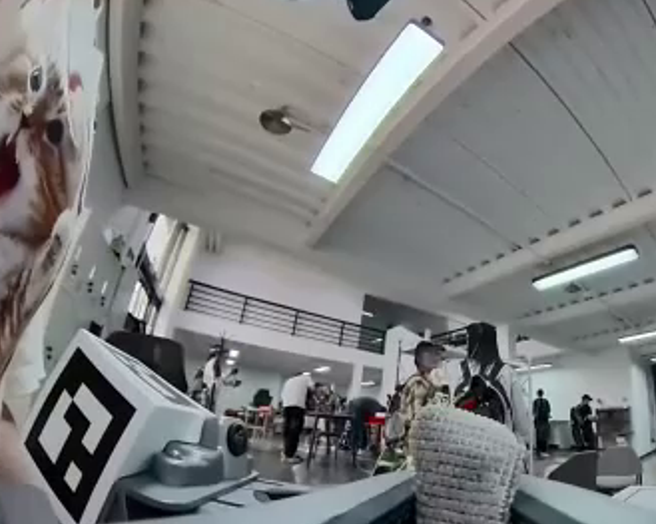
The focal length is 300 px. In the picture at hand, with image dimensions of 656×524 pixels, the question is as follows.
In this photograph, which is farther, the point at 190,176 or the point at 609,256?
the point at 190,176

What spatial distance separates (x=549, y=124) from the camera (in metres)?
1.680

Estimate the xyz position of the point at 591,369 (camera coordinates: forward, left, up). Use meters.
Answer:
(4.049, -4.978, -2.003)

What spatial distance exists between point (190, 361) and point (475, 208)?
26.366 ft

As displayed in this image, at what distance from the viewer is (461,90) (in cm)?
176.0

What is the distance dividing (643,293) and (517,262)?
2254mm

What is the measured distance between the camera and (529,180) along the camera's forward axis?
2152 millimetres

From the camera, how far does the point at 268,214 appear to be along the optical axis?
3.629 metres

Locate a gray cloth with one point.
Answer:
(467, 475)

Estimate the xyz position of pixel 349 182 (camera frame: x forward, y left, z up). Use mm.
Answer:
(2524, -157, 646)

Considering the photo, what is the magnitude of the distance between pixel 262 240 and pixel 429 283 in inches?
91.88

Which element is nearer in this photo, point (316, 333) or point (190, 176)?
point (190, 176)

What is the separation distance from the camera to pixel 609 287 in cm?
309.2

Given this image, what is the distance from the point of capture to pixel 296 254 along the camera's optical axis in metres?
3.764

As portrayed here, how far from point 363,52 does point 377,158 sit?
0.714 metres

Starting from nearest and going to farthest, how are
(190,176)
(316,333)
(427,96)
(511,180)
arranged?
(427,96) → (511,180) → (190,176) → (316,333)

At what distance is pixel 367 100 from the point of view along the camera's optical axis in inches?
64.51

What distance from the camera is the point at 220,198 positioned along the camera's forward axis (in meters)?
3.513
